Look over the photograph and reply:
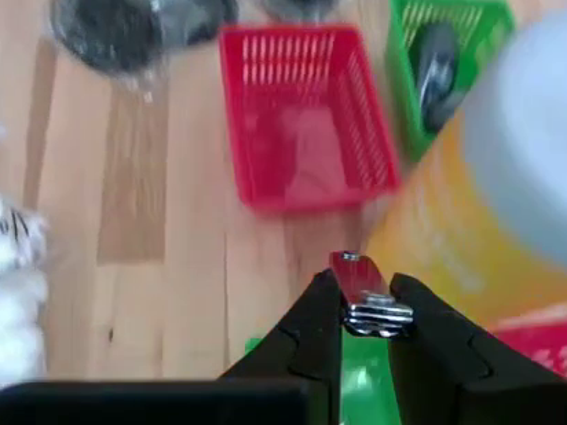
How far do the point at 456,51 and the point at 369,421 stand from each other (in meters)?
0.31

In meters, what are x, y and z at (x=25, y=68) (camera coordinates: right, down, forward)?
(-0.209, -0.118, 0.380)

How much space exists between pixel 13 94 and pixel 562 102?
1.265 feet

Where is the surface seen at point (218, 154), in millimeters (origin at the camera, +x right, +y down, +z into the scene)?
(-52, -47, 366)

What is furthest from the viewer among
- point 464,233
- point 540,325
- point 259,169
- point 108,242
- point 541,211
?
point 259,169

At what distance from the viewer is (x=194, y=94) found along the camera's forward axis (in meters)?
0.39

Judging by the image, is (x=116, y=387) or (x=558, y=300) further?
(x=558, y=300)

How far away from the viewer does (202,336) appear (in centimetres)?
31.1

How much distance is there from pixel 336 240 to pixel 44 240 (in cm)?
20.3

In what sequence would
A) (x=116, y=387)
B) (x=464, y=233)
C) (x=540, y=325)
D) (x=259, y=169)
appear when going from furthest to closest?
1. (x=259, y=169)
2. (x=540, y=325)
3. (x=464, y=233)
4. (x=116, y=387)

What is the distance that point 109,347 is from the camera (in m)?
0.30

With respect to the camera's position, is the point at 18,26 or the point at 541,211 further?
the point at 18,26

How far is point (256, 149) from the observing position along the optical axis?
14.60 inches

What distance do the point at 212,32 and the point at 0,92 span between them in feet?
0.58

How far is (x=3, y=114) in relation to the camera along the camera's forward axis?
1.187 ft

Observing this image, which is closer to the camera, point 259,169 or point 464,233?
point 464,233

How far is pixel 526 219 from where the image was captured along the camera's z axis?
0.15 m

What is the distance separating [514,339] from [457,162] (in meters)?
0.18

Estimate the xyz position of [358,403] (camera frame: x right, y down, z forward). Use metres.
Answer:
(0.052, 0.131, 0.300)

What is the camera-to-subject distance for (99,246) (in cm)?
32.9

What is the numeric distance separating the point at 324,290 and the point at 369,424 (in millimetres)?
243

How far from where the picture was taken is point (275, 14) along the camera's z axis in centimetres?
42.7

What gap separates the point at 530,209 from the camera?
0.14m
